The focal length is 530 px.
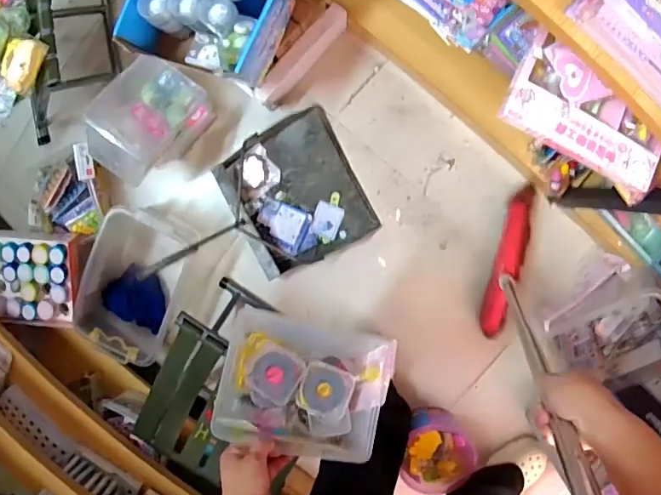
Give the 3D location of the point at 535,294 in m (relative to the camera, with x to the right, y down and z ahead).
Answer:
(0.440, 0.099, 1.065)

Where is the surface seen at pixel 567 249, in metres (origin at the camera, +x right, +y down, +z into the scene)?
(0.508, -0.002, 1.052)

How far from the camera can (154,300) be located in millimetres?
1073

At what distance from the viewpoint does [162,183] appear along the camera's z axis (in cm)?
110.8

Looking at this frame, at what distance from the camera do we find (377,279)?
1121 millimetres

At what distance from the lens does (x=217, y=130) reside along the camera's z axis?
43.68 inches

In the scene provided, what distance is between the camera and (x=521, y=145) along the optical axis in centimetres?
100.1

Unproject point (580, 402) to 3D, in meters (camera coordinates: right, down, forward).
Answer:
(0.212, 0.134, 0.401)

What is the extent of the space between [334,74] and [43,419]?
0.887 metres

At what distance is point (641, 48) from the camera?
0.408 m

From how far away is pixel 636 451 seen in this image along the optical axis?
1.076 feet

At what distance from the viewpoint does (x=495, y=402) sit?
1.172 meters

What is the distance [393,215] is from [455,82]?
302 millimetres

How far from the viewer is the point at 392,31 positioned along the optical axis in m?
0.983
